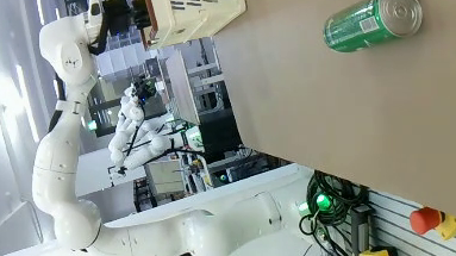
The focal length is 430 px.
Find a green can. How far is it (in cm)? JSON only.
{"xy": [386, 17], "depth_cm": 39.2}
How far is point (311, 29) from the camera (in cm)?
64.2
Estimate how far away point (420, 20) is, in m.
0.405
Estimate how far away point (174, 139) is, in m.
3.095
